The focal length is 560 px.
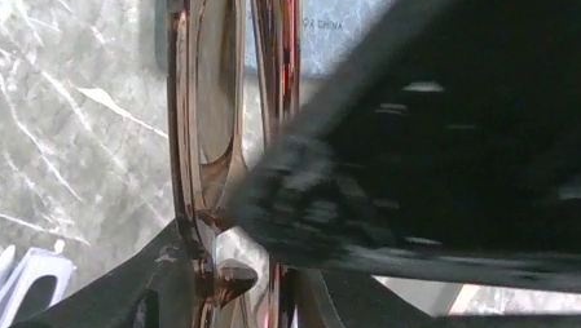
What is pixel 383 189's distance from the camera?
64 millimetres

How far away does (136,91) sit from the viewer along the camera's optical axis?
0.327 metres

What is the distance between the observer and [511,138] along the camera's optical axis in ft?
0.182

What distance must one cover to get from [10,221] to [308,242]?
275 mm

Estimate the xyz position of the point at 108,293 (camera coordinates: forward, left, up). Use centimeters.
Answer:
(9.0, 3.0, -2.1)

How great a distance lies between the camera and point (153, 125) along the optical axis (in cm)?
33.4

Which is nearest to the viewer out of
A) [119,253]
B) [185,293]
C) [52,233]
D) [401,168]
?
[401,168]

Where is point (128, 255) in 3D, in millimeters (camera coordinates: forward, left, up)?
(335, 98, -55)

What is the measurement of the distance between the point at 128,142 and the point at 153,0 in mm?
85

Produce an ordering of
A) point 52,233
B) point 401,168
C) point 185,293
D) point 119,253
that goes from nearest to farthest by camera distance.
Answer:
point 401,168, point 185,293, point 52,233, point 119,253

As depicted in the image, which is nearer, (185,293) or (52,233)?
(185,293)

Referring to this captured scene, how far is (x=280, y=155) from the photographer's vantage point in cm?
6.6

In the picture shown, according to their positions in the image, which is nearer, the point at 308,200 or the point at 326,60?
the point at 308,200

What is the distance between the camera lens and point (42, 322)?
0.256 ft

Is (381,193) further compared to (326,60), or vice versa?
(326,60)

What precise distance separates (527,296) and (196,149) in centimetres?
50.7

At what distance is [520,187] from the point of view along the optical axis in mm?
58

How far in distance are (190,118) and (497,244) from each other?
0.061 meters

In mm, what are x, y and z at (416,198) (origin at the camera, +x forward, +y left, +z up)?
(63, -14, -4)

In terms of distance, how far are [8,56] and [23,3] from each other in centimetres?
3.0

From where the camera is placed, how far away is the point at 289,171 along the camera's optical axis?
67 mm

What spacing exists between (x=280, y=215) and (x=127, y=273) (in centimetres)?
4.2

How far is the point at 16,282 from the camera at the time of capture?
284mm
